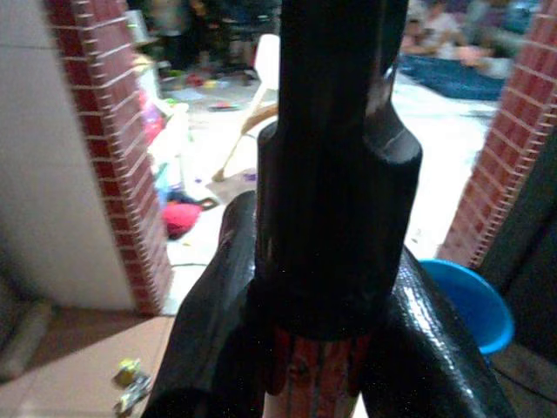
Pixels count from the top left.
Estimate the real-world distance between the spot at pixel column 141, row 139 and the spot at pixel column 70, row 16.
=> 0.284 m
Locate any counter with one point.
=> I can't tell, because I don't see any counter.
